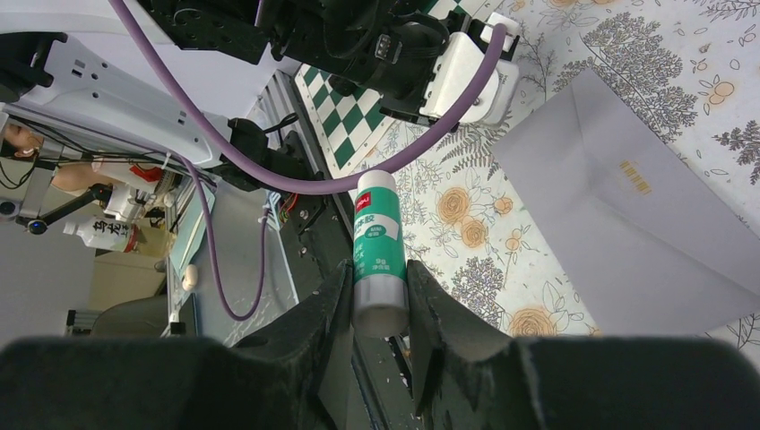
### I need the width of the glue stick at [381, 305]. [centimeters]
1.8 centimeters

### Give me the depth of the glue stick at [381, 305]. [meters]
0.119 meters

